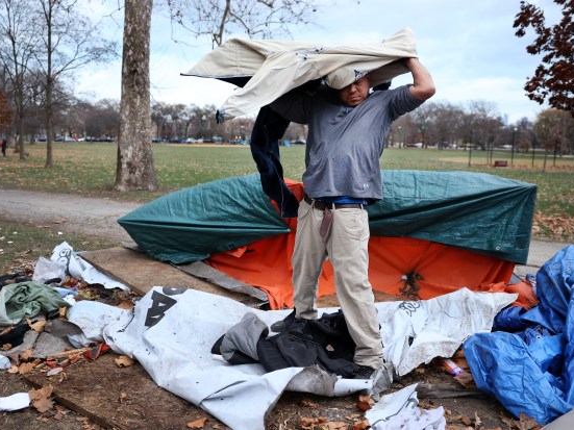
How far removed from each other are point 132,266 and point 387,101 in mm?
3064

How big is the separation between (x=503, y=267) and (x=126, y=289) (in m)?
3.59

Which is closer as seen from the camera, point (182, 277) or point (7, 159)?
point (182, 277)

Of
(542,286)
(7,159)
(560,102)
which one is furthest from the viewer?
(7,159)

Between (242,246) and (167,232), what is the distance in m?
0.76

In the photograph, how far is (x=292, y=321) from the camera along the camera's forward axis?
3719 millimetres

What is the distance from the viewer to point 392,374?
3422 millimetres

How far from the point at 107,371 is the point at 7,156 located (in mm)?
34677

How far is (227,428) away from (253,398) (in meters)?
0.21

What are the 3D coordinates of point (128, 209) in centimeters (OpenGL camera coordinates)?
(-327, 11, -1051)

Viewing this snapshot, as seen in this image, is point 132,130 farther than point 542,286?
Yes

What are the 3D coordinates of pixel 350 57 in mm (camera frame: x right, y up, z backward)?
(401, 994, -3221)

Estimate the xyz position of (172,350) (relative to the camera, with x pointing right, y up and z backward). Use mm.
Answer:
(-783, -925, -3478)

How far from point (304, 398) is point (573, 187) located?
18187 millimetres

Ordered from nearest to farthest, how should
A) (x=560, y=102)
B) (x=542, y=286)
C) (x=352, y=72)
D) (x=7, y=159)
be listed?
(x=352, y=72), (x=542, y=286), (x=560, y=102), (x=7, y=159)

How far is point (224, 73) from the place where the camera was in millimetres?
3675

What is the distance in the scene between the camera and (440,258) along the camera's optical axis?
5020mm

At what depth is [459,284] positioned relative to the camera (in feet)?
16.2

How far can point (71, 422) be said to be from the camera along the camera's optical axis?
2857mm

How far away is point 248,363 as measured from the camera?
3.36 meters

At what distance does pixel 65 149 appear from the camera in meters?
53.6

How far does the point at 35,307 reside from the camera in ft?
13.6
